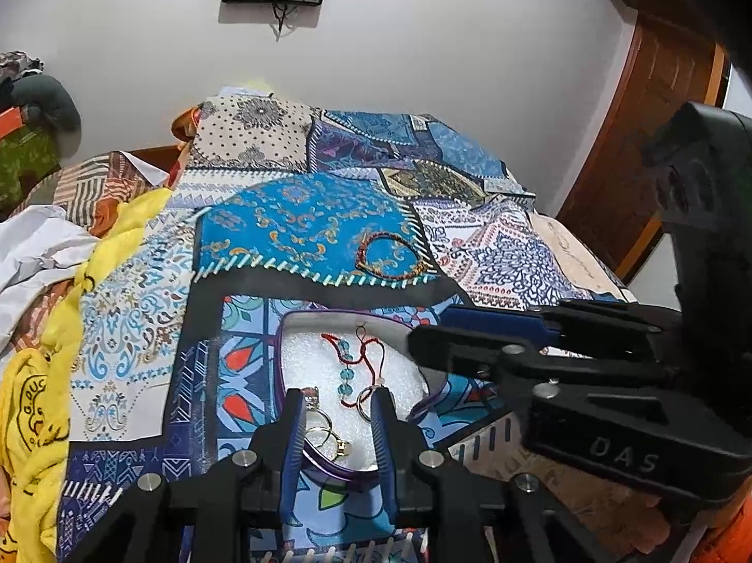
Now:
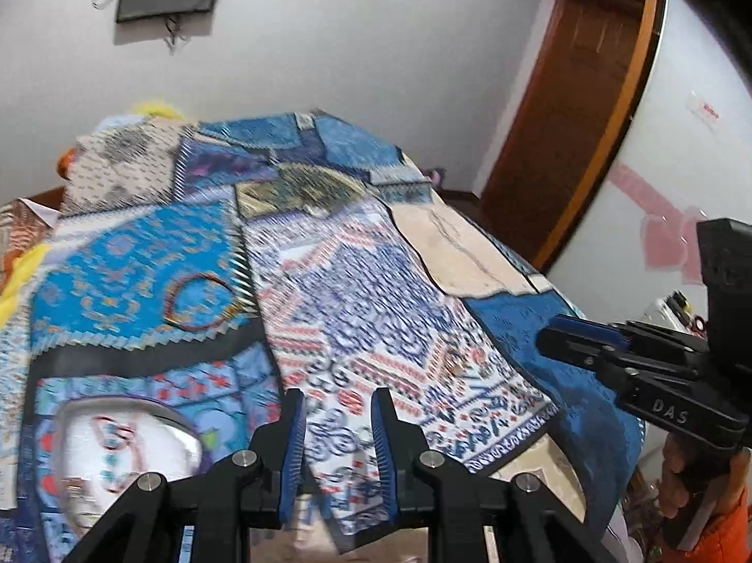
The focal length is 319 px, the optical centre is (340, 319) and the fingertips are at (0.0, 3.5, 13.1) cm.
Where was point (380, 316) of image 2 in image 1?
[549, 290]
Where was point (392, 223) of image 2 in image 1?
[530, 224]
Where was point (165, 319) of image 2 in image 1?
[358, 264]
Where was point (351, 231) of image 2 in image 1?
[504, 223]
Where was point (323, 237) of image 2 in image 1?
[480, 224]
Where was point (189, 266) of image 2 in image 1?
[373, 225]
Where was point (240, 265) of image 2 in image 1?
[418, 233]
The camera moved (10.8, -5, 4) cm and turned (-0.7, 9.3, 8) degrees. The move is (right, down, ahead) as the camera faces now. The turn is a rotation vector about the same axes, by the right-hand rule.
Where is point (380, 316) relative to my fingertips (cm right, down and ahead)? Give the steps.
Same point in image 1: (549, 290)
Lens distortion: too large to triangulate
Depth by eye ≈ 22.4 cm
Right of the camera = (x − centre x) × depth ÷ focal length = (380 − 340) × 22.4 ÷ 319 = 2.8 cm
Down from the camera = (y − centre y) × depth ÷ focal length = (316 − 319) × 22.4 ÷ 319 = -0.2 cm
Offset = (right, down, depth) − fingertips = (2.8, -0.2, 22.4) − (0.0, 3.5, 13.1) = (2.8, -3.7, 9.3) cm
Is that point where the fingertips would close? no
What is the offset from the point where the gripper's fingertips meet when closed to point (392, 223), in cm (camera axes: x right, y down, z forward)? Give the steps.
Same point in image 1: (530, 224)
Lens distortion: too large to triangulate
Depth by eye ≈ 33.2 cm
Right of the camera ≈ 5.7 cm
Down from the camera ≈ -10.4 cm
Offset = (right, down, depth) − fingertips = (5.7, -10.4, 33.2) − (0.0, 3.5, 13.1) = (5.7, -13.9, 20.1) cm
Is that point where the fingertips would close? no
